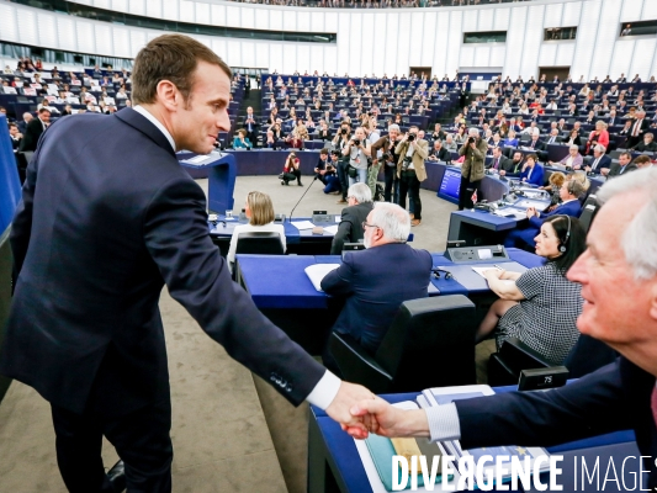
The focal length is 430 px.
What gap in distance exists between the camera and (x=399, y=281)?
7.24 feet

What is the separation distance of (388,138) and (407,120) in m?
7.71

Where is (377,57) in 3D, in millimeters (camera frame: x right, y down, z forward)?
(2572, -9811, 22444)

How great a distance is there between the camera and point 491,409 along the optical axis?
1.08 metres

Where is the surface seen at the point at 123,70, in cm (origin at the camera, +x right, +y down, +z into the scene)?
(-822, -707, 1775)

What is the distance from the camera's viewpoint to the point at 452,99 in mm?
17110

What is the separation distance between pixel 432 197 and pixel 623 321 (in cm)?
844

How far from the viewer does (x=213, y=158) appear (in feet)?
18.4

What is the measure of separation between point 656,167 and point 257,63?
24048 millimetres

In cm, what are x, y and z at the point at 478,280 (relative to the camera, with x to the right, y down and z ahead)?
(101, 23, 288)

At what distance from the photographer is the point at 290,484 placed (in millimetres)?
2003

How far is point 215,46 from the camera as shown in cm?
2153

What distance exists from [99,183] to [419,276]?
5.23ft

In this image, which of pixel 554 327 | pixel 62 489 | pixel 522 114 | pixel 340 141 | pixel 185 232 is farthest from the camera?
pixel 522 114

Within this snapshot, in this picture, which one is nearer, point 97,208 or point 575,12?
point 97,208

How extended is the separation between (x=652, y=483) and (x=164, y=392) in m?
1.27

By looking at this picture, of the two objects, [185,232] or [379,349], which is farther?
[379,349]

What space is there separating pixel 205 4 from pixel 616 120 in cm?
1856

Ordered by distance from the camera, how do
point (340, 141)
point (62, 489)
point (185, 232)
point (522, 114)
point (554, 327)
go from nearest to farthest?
point (185, 232) → point (62, 489) → point (554, 327) → point (340, 141) → point (522, 114)

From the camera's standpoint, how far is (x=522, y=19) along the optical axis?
1956 centimetres

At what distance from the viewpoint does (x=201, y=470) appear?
2024 mm

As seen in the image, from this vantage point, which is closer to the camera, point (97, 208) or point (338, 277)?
point (97, 208)

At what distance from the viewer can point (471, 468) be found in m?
1.10
